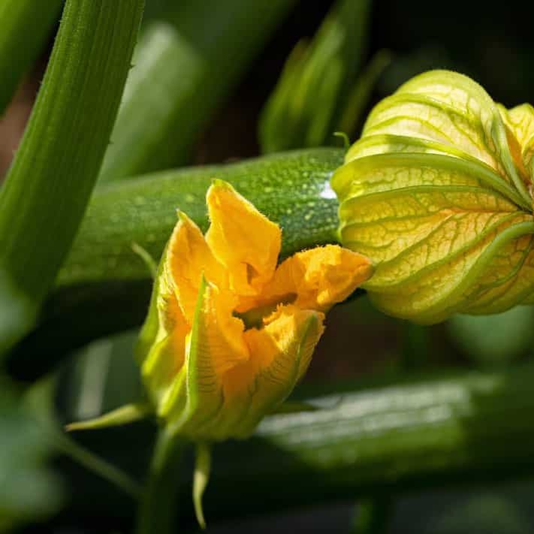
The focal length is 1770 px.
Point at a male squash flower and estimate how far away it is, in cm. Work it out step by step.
Pixel: (232, 325)
Edge pixels: (170, 434), (279, 228)
Size in pixels = sqrt((279 - 170)^2 + (434 - 228)^2) = 233 px
True size ≈ 7.1 cm
Depth = focal length * true size / size in pixels = 1770 * 7.1 / 233 = 53.9 cm
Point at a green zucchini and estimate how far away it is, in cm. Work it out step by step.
Pixel: (149, 224)
Edge pixels: (7, 361), (338, 149)
Size in pixels = sqrt((338 - 7)^2 + (361 - 149)^2) = 393 px
True size ≈ 14.6 cm
Depth = focal length * true size / size in pixels = 1770 * 14.6 / 393 = 65.8 cm
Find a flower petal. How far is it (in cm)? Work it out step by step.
Pixel: (212, 366)
Edge pixels: (200, 437), (219, 289)
Size in pixels = sqrt((219 - 200)^2 + (437 - 289)^2) = 149 px
True size ≈ 4.5 cm
Depth = focal length * true size / size in pixels = 1770 * 4.5 / 149 = 53.5 cm
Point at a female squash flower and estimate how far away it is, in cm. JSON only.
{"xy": [475, 200], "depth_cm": 54.8}
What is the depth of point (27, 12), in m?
0.630
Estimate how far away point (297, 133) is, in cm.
77.1
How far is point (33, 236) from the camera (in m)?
0.603
